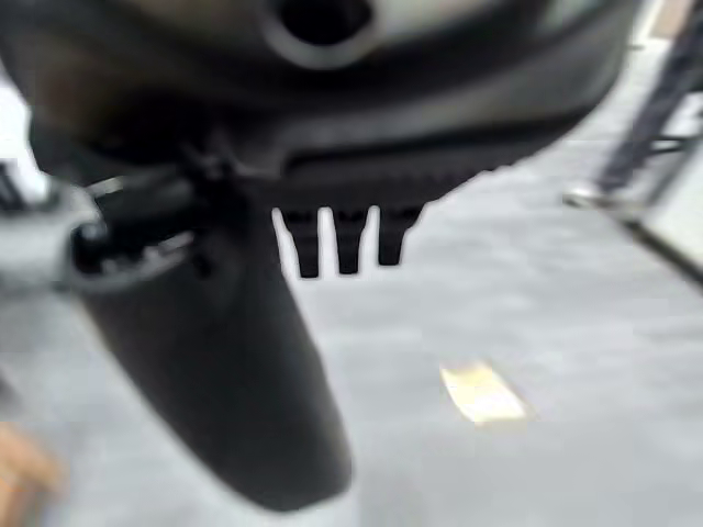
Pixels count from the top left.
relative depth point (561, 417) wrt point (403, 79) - 56.5 centimetres
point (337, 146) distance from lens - 5.4 centimetres
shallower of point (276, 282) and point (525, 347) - Point (276, 282)
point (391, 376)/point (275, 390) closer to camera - Point (275, 390)
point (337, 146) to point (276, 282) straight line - 3.0 centimetres
